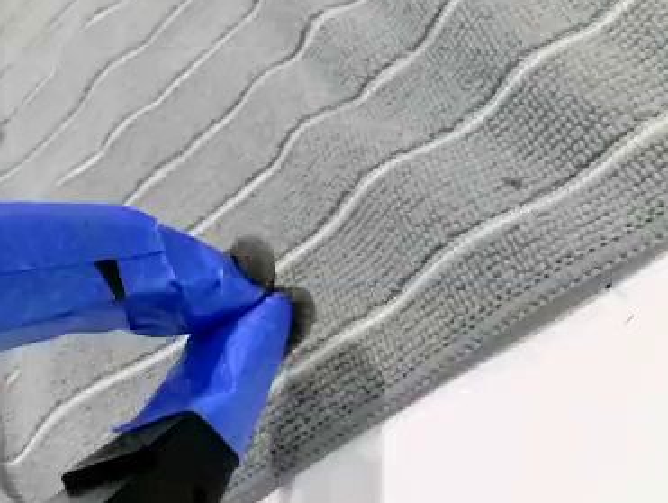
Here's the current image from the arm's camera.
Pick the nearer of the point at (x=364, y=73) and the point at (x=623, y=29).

point at (x=623, y=29)

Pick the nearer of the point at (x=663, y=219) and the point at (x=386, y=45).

point at (x=663, y=219)

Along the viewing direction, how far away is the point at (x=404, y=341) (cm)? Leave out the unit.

14.6

